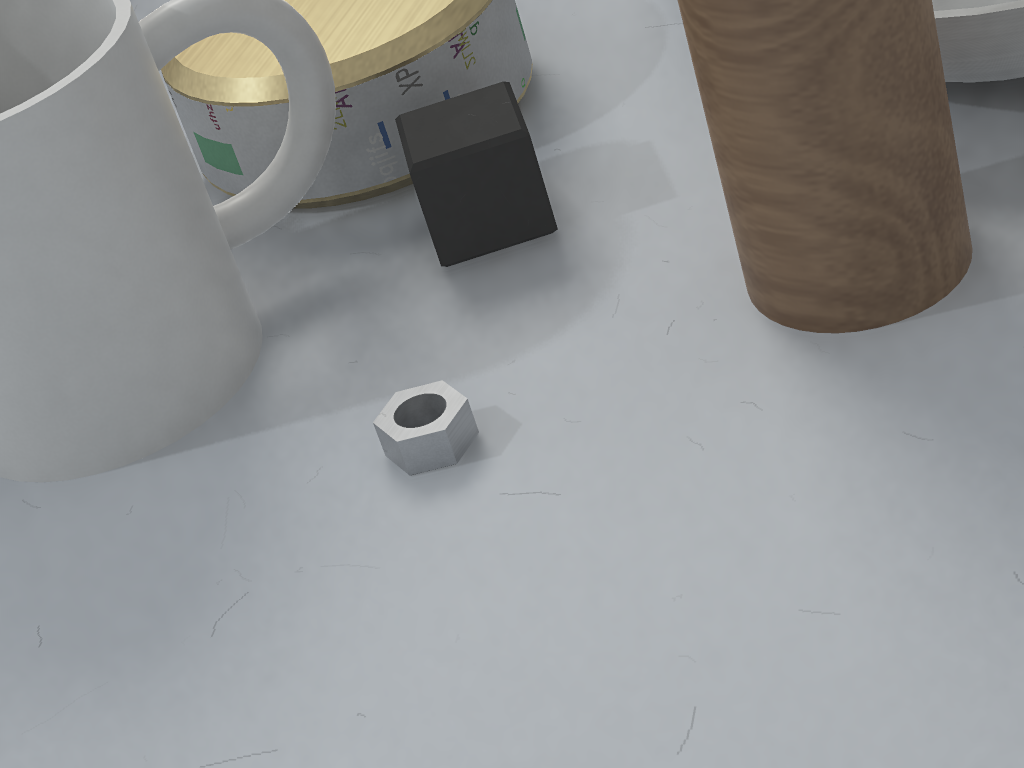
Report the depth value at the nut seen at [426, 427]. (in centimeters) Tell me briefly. It's 38.9 cm away.
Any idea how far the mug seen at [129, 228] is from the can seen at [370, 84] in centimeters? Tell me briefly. Around 8.3 cm, point to point.
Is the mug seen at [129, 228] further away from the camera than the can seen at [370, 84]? nope
